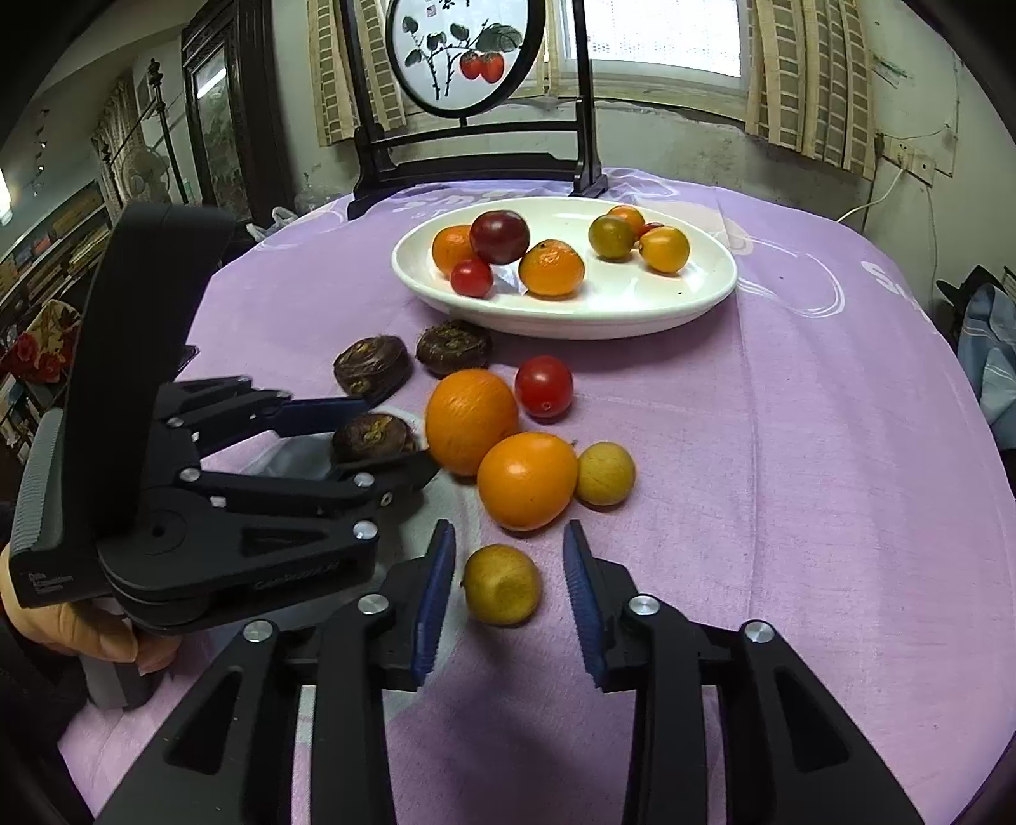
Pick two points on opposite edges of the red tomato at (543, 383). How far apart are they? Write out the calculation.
Physical span: about 3.0 cm
Edge pixels: (543, 355), (543, 418)
Span in pixels = 418 - 355 = 63 px
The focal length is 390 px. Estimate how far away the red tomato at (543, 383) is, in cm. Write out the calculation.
Distance from the camera = focal length * physical span / span in pixels = 390 * 3.0 / 63 = 18.6 cm
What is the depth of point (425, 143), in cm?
100.9
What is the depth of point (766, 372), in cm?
19.6
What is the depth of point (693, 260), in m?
0.27
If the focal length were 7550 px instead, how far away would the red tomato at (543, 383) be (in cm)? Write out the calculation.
Distance from the camera = focal length * physical span / span in pixels = 7550 * 3.0 / 63 = 359.5 cm
